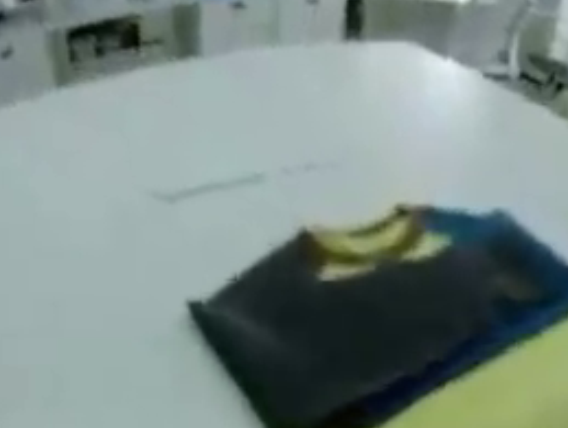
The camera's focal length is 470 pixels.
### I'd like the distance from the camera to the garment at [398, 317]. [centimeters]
Roughly 34.8 centimeters

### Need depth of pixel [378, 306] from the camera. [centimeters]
Roughly 35.9 centimeters

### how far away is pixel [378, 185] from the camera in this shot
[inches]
Roughly 21.1 inches

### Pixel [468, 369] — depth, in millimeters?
Roughly 309 millimeters

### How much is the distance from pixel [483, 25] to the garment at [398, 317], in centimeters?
Roughly 246.8 centimeters

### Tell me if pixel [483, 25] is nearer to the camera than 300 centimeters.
Yes

